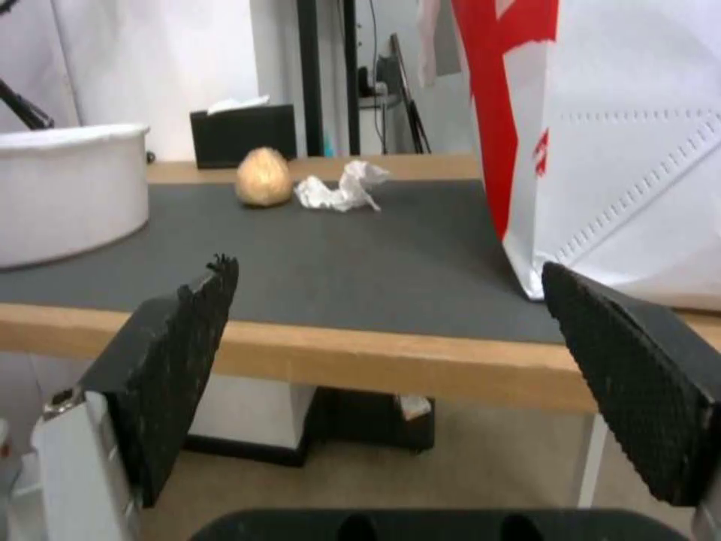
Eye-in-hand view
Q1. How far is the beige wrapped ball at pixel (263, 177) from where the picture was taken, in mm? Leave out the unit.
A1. 504

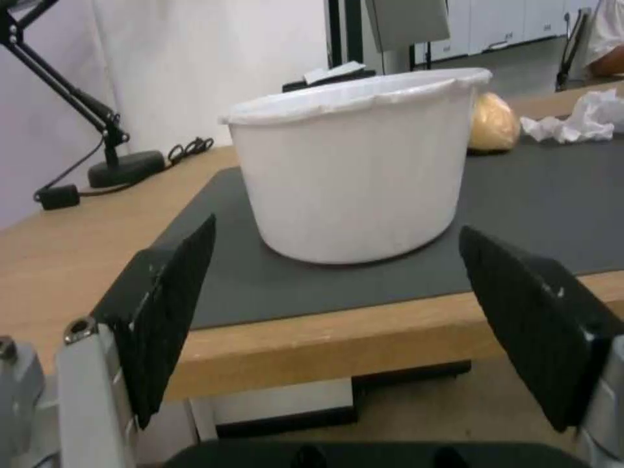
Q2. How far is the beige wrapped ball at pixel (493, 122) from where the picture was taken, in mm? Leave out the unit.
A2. 401

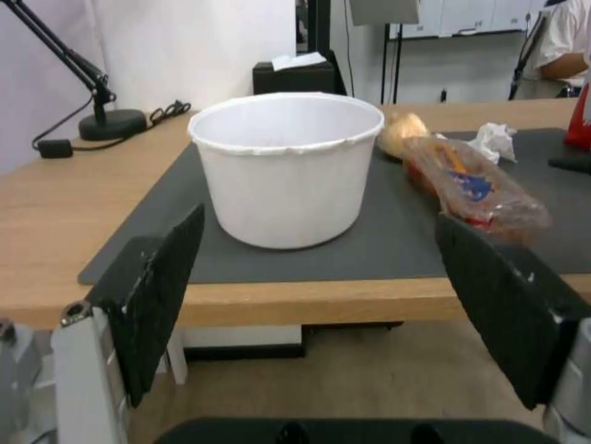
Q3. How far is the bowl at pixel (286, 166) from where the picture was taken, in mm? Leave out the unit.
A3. 285

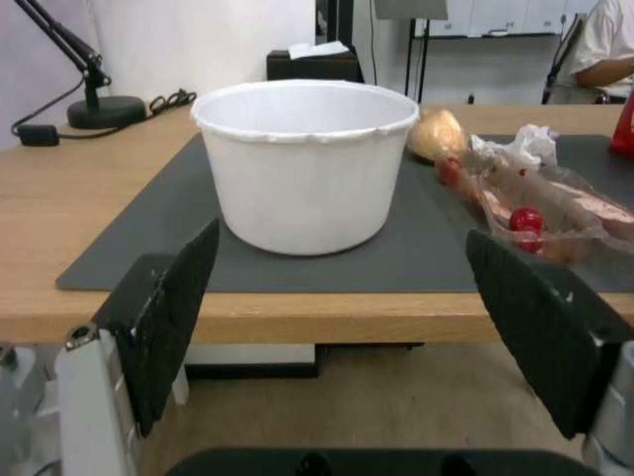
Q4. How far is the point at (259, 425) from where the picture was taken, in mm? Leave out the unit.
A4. 1116

